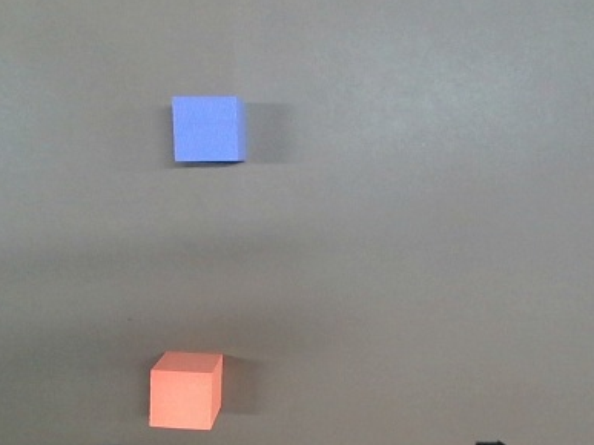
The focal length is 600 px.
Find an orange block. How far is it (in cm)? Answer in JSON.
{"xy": [184, 381], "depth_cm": 58.6}
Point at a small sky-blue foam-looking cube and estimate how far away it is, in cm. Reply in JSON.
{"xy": [207, 121], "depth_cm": 55.1}
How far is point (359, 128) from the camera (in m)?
0.611
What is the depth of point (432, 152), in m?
0.615
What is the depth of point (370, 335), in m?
0.643
